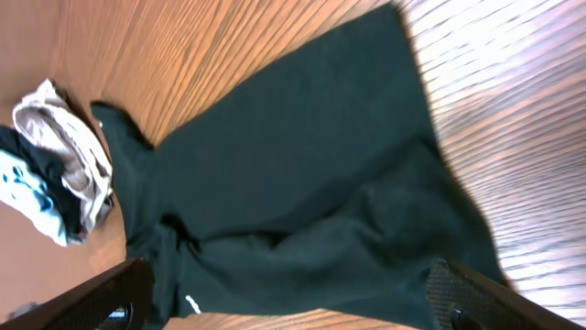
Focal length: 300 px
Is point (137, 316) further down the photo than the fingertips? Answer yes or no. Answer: Yes.
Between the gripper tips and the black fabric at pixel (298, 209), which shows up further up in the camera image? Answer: The black fabric at pixel (298, 209).
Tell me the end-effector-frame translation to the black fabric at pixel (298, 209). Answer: Right 6 mm, then down 92 mm, then forward 177 mm.
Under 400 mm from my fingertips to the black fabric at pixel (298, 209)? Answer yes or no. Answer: Yes.
